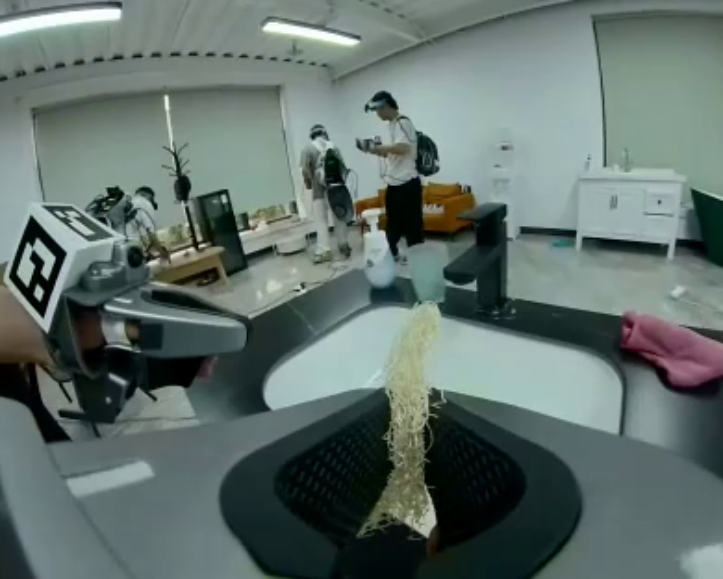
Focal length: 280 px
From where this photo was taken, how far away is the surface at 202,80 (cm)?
308.8 cm
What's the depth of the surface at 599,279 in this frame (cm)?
179.7 cm
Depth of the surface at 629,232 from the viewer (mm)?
1947 mm
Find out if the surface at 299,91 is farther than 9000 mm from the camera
no
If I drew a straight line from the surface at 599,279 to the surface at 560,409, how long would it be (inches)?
90.7 in
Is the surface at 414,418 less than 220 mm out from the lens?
yes
